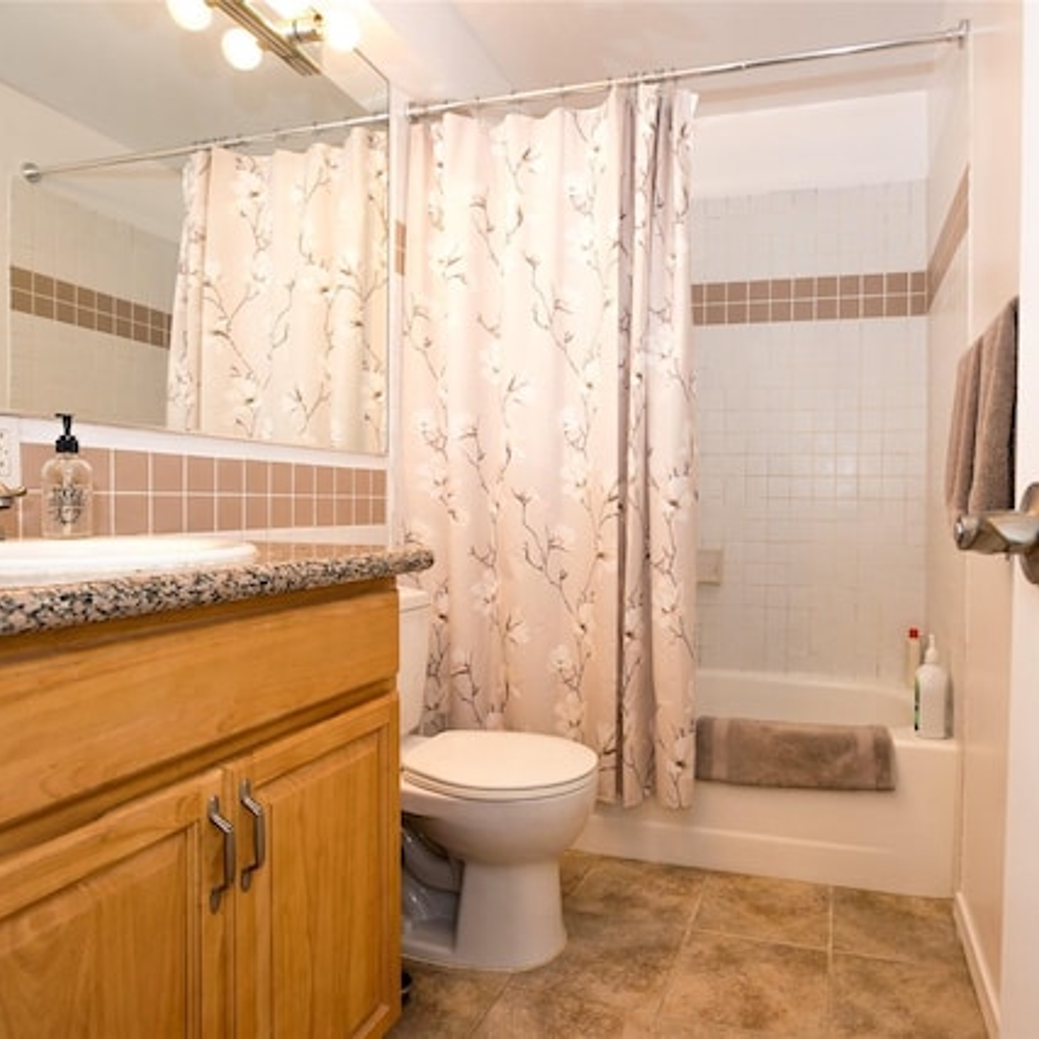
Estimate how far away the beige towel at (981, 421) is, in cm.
120.3
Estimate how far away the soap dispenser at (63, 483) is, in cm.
117.1
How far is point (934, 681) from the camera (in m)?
1.936
